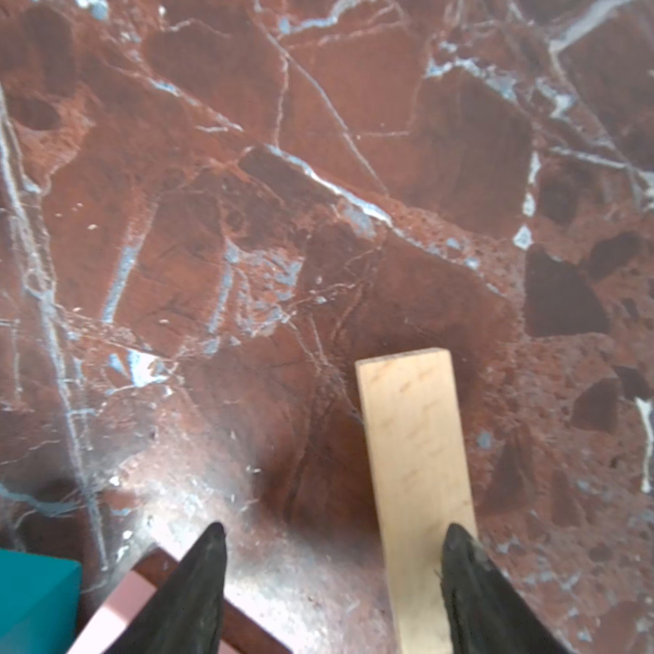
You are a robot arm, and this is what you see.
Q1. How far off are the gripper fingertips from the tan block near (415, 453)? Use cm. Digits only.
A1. 3.1

